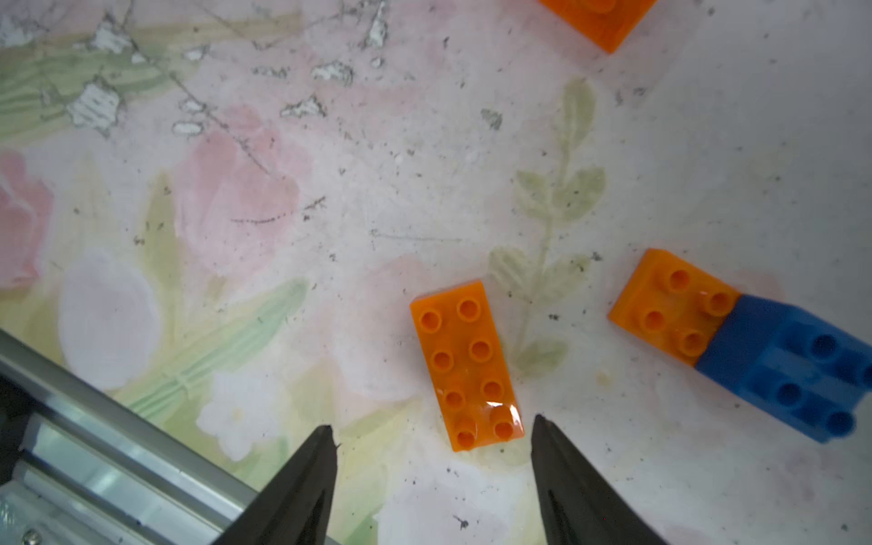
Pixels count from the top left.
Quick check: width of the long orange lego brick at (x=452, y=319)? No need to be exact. 3 centimetres
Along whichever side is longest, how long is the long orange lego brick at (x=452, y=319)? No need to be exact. 6 centimetres
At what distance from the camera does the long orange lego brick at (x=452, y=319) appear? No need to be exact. 12 centimetres
